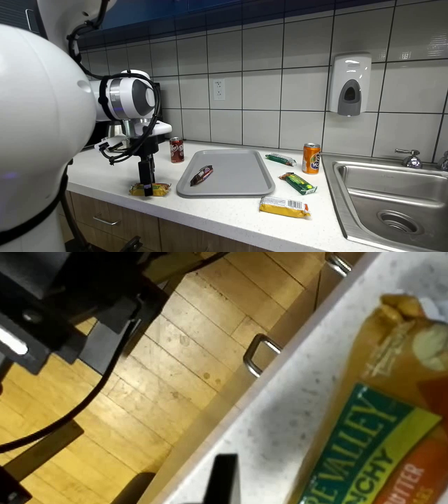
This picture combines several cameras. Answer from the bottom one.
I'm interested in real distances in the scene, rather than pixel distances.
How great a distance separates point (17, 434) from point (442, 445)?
4.100 feet

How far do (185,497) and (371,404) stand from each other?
0.081m

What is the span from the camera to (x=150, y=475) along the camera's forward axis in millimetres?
1187

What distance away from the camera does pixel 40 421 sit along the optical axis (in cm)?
122.8

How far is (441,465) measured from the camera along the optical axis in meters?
0.132

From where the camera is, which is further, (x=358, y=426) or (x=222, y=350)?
(x=222, y=350)

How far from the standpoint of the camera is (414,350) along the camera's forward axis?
0.128 metres

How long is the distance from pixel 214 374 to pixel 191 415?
0.380ft

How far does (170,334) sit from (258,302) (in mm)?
201

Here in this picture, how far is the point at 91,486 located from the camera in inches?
49.59

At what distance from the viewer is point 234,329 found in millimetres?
1071

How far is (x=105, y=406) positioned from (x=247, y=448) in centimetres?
104.7

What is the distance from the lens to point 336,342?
154 millimetres

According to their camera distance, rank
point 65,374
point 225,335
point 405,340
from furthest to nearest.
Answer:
point 65,374
point 225,335
point 405,340

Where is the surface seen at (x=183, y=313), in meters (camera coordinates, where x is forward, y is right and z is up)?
(1.081, -0.083, 0.134)

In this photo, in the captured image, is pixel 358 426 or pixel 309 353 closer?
pixel 358 426

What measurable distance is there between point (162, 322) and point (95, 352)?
15.0 centimetres

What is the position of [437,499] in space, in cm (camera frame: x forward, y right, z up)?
(13.6, 6.1, -3.5)

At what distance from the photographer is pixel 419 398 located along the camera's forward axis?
0.128 meters

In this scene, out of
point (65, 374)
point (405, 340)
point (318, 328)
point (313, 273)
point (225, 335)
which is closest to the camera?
point (405, 340)

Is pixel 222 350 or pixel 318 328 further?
pixel 222 350

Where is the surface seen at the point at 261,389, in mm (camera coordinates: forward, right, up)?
(166, 13, -4)

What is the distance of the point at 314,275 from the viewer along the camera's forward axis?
1.004m
